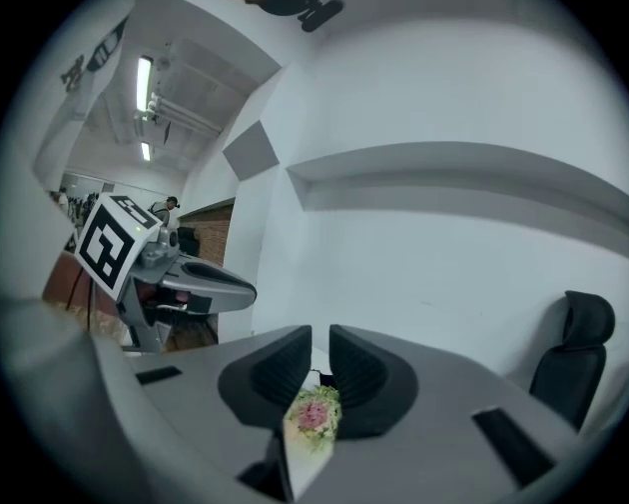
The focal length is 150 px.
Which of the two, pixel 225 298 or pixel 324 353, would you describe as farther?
pixel 324 353

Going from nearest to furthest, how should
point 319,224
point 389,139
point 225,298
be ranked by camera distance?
point 225,298 → point 389,139 → point 319,224

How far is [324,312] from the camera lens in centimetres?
60.4

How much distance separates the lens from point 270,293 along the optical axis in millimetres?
648

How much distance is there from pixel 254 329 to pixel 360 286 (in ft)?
1.613

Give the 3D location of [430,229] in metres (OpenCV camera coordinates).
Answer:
(0.372, -0.071, 0.403)

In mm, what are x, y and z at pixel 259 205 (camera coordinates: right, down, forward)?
(-253, -211, 646)

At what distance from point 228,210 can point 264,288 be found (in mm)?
1180

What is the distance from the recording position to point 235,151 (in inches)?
25.94

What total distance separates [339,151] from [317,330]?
70.4cm

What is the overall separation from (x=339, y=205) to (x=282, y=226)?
0.269 metres

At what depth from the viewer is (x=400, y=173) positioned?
1.525 feet

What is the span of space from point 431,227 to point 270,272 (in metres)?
0.638

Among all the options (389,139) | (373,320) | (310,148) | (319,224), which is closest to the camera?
(389,139)

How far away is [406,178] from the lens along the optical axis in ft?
1.484

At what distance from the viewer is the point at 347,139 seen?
428 millimetres

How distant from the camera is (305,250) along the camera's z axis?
705mm

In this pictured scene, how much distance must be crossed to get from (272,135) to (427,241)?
0.718 metres

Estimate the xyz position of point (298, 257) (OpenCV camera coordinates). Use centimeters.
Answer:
(-8.0, 2.7, 72.6)

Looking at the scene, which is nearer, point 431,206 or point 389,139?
point 389,139

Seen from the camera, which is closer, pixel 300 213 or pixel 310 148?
pixel 310 148

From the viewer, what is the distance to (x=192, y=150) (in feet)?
8.907

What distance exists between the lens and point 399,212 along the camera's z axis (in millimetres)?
467
